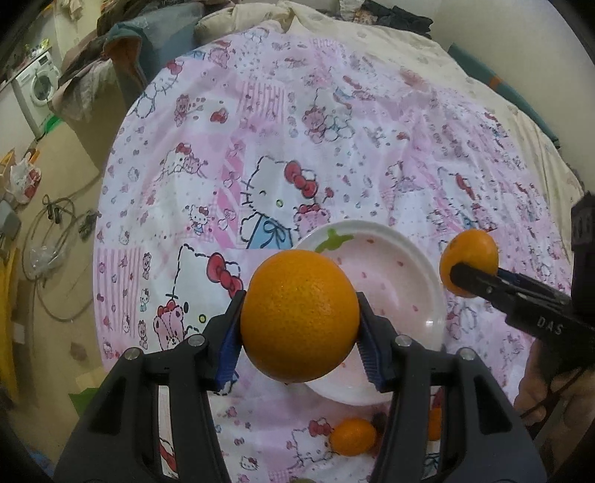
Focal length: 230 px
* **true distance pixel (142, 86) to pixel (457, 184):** 56 centimeters
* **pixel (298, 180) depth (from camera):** 29 centimeters
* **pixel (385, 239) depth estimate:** 26 centimeters
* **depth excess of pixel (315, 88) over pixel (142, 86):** 13 centimeters
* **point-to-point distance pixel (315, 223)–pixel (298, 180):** 6 centimeters
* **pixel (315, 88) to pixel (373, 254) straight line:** 32 centimeters
